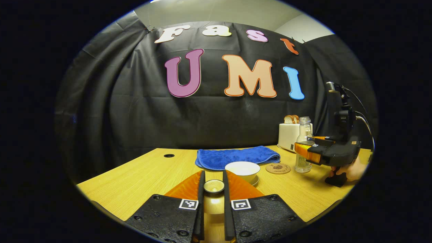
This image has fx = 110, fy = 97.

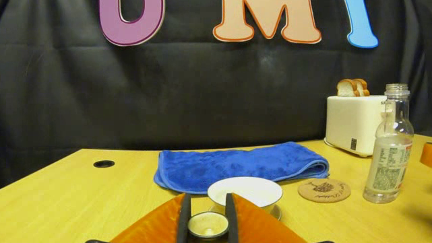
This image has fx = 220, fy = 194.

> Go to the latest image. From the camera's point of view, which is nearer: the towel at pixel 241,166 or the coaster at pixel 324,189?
The coaster.
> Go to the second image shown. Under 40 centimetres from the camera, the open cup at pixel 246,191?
Yes.
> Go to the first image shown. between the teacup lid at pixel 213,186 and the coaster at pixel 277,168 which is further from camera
The coaster.
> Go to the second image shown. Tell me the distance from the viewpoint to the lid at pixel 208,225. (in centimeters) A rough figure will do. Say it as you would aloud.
Twelve centimetres.
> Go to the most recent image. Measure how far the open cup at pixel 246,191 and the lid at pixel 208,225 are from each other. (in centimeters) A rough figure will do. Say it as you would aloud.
Thirteen centimetres.
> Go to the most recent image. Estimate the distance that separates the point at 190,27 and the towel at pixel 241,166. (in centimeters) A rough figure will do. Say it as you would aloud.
Forty-two centimetres.
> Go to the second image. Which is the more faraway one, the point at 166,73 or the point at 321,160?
The point at 166,73.
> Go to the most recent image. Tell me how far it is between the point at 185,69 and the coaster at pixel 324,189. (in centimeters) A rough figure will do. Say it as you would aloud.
Forty-six centimetres.
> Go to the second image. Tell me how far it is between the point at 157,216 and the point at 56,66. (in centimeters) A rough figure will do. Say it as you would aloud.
Sixty-four centimetres.
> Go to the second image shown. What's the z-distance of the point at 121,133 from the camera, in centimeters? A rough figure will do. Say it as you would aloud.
Fifty-eight centimetres.
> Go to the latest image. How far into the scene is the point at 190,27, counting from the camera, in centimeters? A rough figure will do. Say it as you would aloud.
Fifty-three centimetres.
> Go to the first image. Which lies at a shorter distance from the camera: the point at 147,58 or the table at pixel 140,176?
The table at pixel 140,176.
